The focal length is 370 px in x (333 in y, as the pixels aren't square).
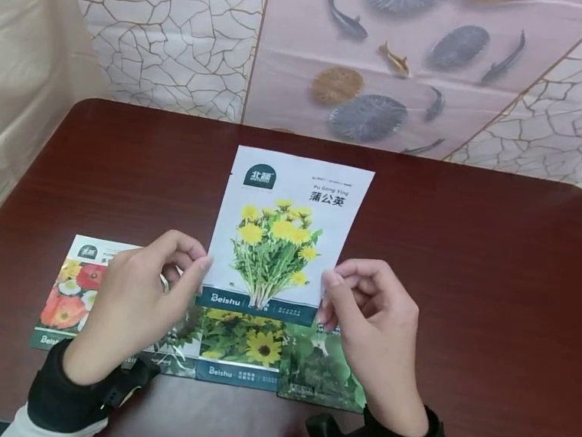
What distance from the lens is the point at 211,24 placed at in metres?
0.530

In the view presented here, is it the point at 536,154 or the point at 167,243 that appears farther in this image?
the point at 536,154

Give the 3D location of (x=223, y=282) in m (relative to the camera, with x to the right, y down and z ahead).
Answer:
(-0.063, 0.067, 0.343)

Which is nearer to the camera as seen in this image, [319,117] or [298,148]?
[319,117]

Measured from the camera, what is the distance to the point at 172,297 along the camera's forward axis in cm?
28.6

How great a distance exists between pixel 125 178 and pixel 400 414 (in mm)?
500

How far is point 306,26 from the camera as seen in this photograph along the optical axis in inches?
20.70

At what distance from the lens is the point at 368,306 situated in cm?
36.3

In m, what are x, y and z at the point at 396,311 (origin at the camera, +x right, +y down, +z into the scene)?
(0.081, 0.082, 0.321)

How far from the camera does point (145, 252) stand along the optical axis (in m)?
0.276

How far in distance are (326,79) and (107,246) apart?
44.1 cm

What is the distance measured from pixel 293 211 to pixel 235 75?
0.403 m

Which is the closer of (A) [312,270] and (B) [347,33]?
(A) [312,270]

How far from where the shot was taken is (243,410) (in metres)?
0.430

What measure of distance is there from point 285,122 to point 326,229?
41.9cm

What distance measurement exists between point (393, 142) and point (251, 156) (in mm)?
504

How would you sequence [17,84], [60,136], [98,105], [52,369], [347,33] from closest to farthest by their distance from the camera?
[52,369] → [17,84] → [347,33] → [60,136] → [98,105]

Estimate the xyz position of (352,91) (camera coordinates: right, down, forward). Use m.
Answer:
(0.095, -0.225, 0.623)

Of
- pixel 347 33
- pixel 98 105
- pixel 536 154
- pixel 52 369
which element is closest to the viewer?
pixel 52 369

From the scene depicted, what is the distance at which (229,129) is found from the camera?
2.340 ft

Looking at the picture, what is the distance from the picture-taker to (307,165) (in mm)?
314

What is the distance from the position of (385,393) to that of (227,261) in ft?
0.552

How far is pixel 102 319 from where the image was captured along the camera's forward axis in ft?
0.863
